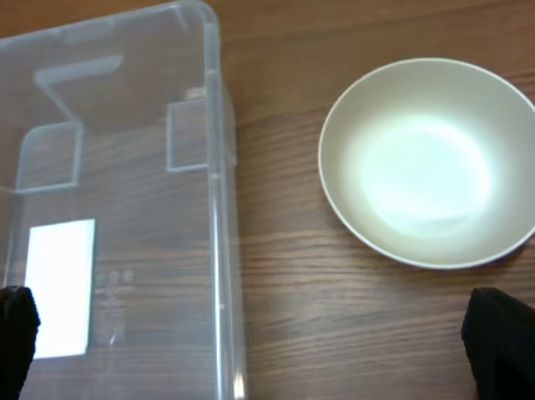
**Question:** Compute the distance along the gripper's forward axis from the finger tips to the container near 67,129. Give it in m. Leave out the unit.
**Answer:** 0.387

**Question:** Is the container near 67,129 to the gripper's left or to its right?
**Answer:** left

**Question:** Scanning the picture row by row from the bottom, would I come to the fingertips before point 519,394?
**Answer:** no

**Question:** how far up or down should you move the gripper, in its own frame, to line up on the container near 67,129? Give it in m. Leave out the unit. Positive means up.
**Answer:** -0.116

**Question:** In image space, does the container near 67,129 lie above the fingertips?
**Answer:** yes

